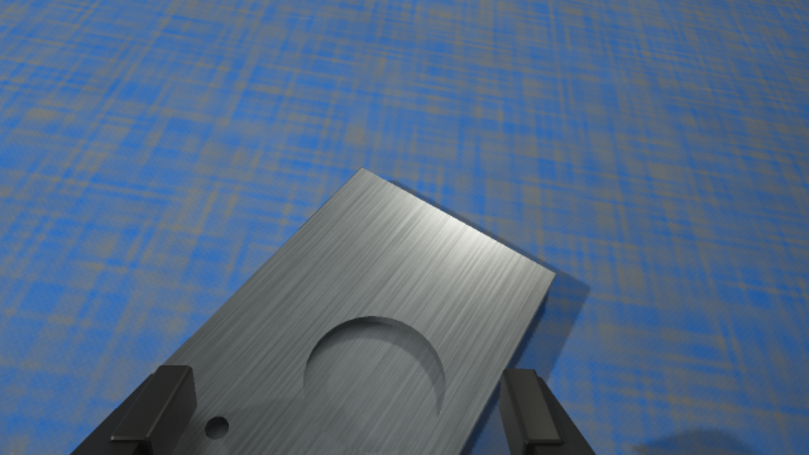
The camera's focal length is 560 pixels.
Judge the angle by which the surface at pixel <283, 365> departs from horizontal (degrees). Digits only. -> 0
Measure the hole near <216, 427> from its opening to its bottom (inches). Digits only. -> 0.2
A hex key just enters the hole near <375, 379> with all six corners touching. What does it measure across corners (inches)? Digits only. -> 1.6
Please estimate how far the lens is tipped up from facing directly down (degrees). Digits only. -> 39
